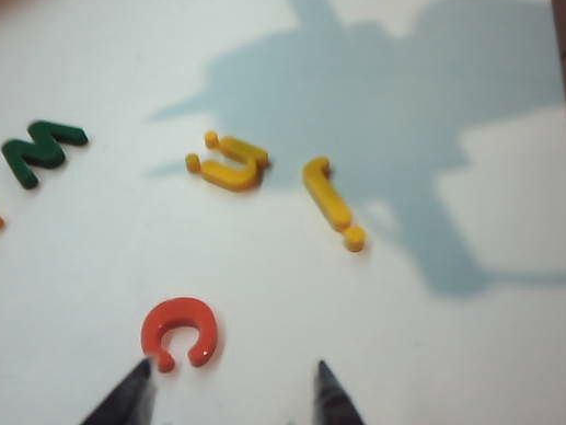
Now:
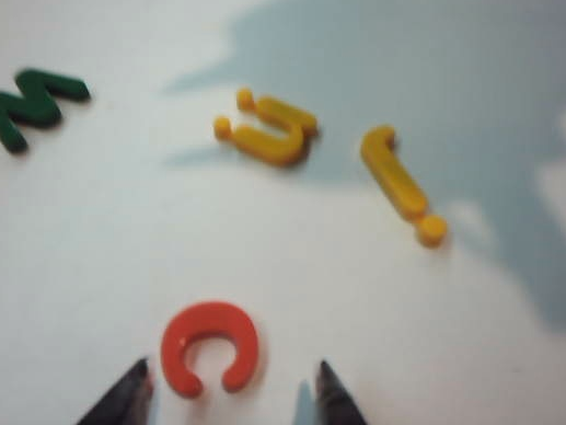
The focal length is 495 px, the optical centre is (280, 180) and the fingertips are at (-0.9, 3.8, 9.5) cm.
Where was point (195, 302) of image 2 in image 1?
[169, 298]
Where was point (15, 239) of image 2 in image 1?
[29, 255]
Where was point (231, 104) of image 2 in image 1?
[200, 143]
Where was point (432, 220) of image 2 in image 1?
[356, 230]
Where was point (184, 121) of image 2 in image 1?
[162, 158]
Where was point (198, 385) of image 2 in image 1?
[171, 361]
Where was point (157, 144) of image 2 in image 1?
[140, 176]
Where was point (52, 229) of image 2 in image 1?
[57, 246]
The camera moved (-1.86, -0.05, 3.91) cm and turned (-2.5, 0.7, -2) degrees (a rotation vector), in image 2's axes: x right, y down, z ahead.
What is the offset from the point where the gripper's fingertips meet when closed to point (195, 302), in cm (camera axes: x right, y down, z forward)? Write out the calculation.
Same point in image 1: (169, 298)
Lens distortion: small
With the camera's turn undone = (169, 298) rotated by (2.5, -0.7, 2) degrees = (160, 272)
Parallax in x = 160 - 195 = -35 px
Pixels from centre = 160 - 280 = -120 px
Depth = (focal length * move right - pixels from centre * move ahead) / parallax = (495 * (-1.86) - (-120) * 3.91) / (-35) = (-920.7 - (-469.2)) / (-35) = -451.5 / (-35) = 12.9 cm
Right of the camera = (x - centre x) * depth / focal length = (195 - 280) * 12.9 / 495 = -2.2 cm
Down from the camera = (y - centre y) * depth / focal length = (302 - 180) * 12.9 / 495 = 3.2 cm
From the fingertips = (right, down, depth) - fingertips = (-2.2, 3.2, 12.9) - (-0.9, 3.8, 9.5) = (-1.3, -0.6, 3.4) cm
Would the fingertips close on that exact spot? no
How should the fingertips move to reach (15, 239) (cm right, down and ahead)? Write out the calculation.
Same point in image 1: (29, 255)
Lens distortion: small, but there's too little parallax to triangulate reliably
Estimated depth ~ 14.1 cm
Right of the camera = (x - centre x) * depth / focal length = (15 - 280) * 14.1 / 495 = -7.5 cm
Down from the camera = (y - centre y) * depth / focal length = (239 - 180) * 14.1 / 495 = 1.7 cm
From the fingertips = (right, down, depth) - fingertips = (-7.5, 1.7, 14.1) - (-0.9, 3.8, 9.5) = (-6.6, -2.1, 4.6) cm
Would the fingertips close on that exact spot? no
